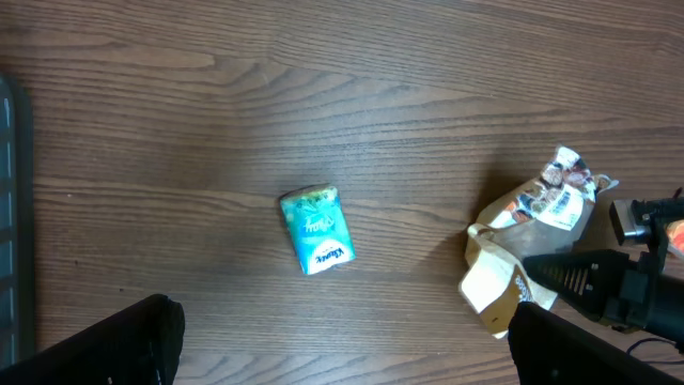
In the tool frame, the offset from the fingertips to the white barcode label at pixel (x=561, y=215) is 20.4 cm right, 8.8 cm down and 21.1 cm forward.
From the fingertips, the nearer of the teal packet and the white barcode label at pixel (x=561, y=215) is the teal packet.
